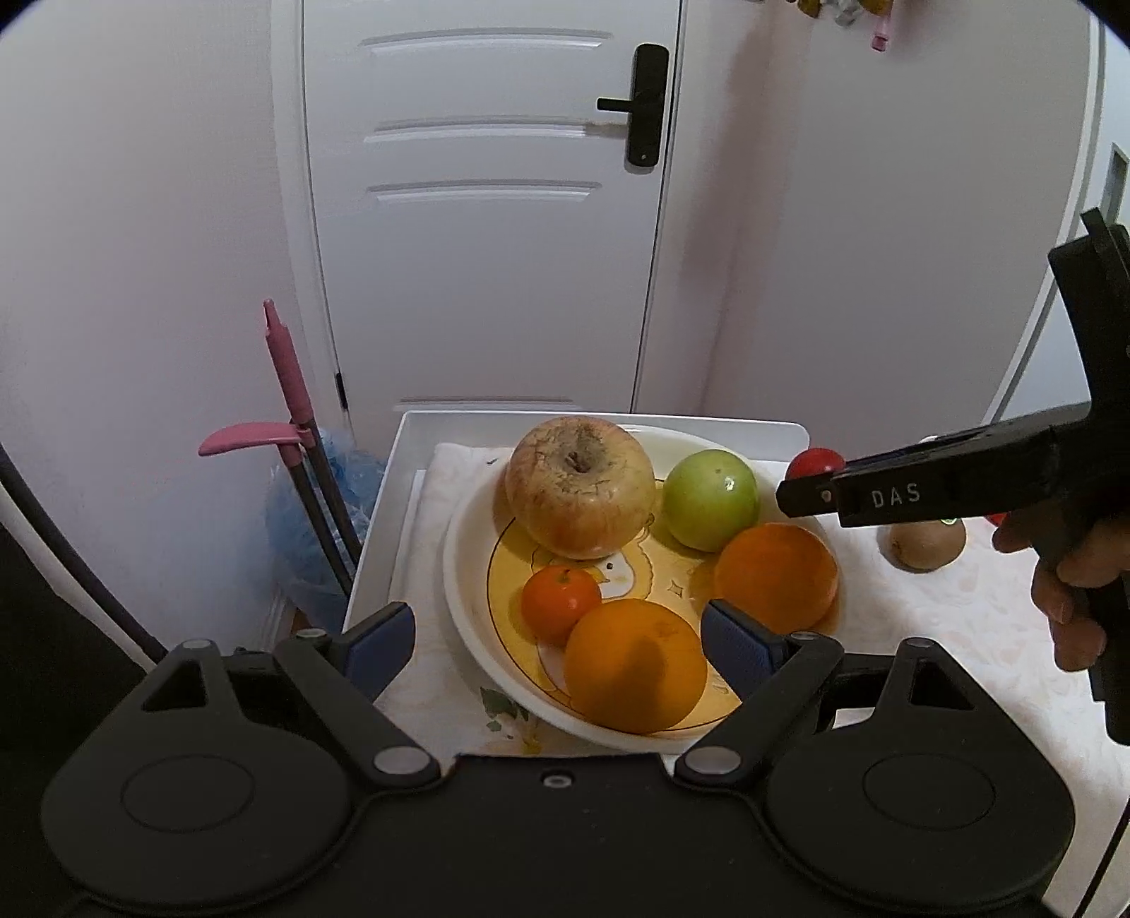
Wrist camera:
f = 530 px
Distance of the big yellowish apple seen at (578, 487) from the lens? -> about 8.9 inches
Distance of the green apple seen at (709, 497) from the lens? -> about 9.7 inches
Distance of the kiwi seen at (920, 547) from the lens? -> about 10.1 inches
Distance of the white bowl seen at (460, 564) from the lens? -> about 9.0 inches
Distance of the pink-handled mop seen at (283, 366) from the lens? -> about 15.2 inches
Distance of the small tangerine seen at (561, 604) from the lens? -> about 8.3 inches
